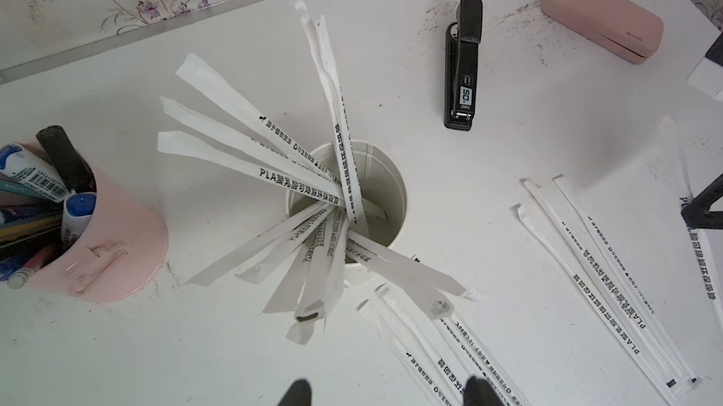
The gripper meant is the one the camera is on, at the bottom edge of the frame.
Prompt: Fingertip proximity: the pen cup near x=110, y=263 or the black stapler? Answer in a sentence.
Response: The hand is nearer to either the pen cup near x=110, y=263 or the black stapler, and that one is the pen cup.

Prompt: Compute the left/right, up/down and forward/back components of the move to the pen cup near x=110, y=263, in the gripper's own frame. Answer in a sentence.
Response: Measured from the fingertips in gripper coordinates, the pen cup near x=110, y=263 lies 21.4 cm left, 8.8 cm down and 16.5 cm forward.

